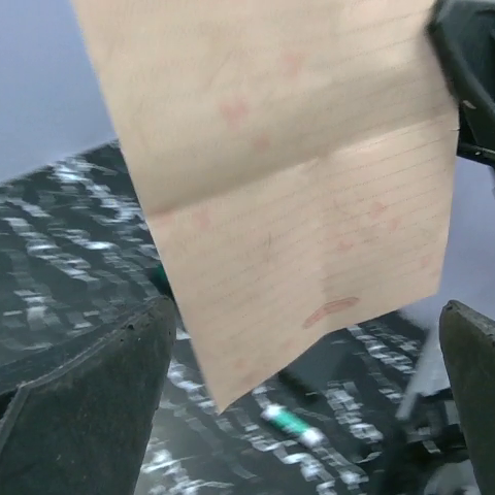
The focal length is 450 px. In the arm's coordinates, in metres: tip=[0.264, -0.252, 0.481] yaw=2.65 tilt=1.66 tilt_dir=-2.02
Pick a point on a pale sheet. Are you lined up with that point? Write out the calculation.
Pale sheet: at (283, 110)
Where the gripper would land, going straight down: below the image
Offset right in the image ≈ -0.027 m
Offset up in the image ≈ 0.052 m
Image right, in the arm's axes = (cos(yaw), sin(yaw)) = (cos(2.65), sin(2.65)) = (-0.882, 0.472)
Image up, in the arm's axes = (-sin(yaw), cos(yaw)) = (-0.472, -0.882)
Move = offset right · image right + offset up · image up = -0.027 · (-0.882, 0.472) + 0.052 · (-0.472, -0.882) = (-0.001, -0.059) m
Goal = tip + move = (0.264, -0.252) + (-0.001, -0.059) = (0.263, -0.311) m
Distance to move = √((-0.001)² + (-0.059)²) = 0.059 m
Lined up (within 0.02 m)? 0.059 ≥ 0.02, so no
